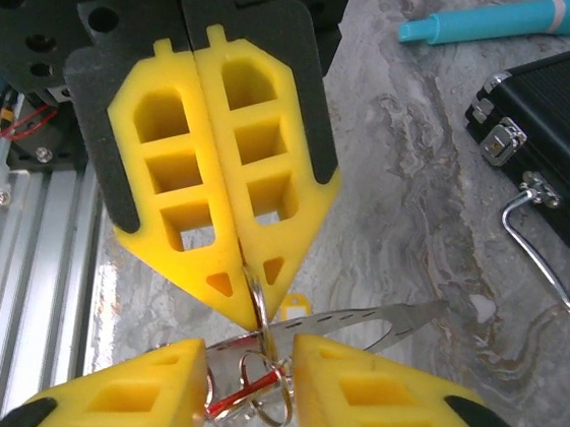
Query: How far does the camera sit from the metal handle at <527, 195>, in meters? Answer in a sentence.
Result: The metal handle at <527, 195> has a depth from the camera of 0.317 m.
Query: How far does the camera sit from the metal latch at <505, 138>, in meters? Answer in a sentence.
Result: The metal latch at <505, 138> has a depth from the camera of 0.328 m.
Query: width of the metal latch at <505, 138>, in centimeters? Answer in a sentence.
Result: From the image, the width of the metal latch at <505, 138> is estimated at 3.7 cm.
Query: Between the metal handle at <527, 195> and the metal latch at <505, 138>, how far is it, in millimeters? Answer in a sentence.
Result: The actual distance between the metal latch at <505, 138> and the metal handle at <527, 195> is close to 50 mm.
